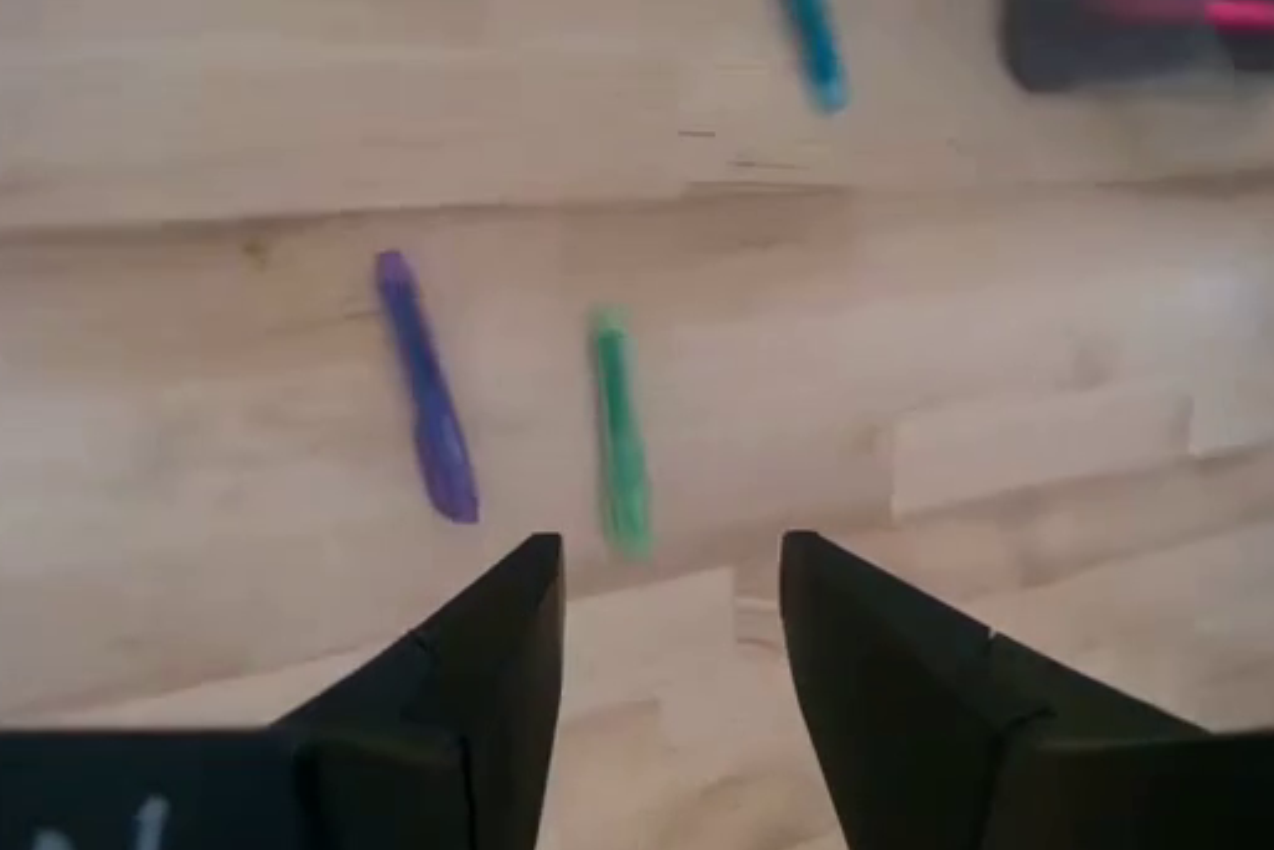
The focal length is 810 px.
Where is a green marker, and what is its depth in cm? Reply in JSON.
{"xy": [629, 523], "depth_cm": 29.5}
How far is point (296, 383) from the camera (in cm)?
24.4
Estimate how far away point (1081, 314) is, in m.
0.364
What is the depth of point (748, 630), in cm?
32.4
